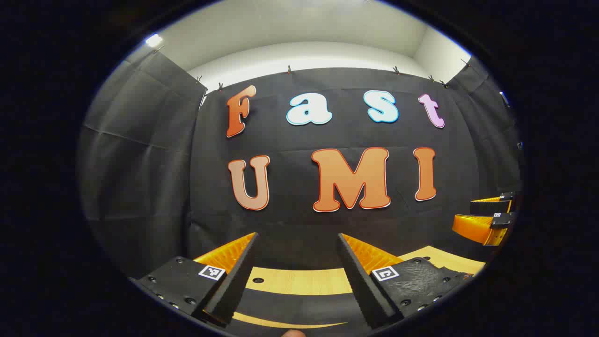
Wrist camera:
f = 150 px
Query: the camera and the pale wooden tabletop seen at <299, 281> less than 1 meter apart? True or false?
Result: true
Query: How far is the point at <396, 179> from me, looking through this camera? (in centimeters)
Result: It's roughly 62 centimeters from the lens.
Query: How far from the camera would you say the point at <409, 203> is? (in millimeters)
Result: 586 millimeters.
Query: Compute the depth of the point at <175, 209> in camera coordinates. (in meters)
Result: Somewhere near 0.69 meters.
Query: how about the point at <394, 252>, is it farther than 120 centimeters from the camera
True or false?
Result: false
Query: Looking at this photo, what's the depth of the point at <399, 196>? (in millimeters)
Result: It's roughly 616 millimeters from the lens.
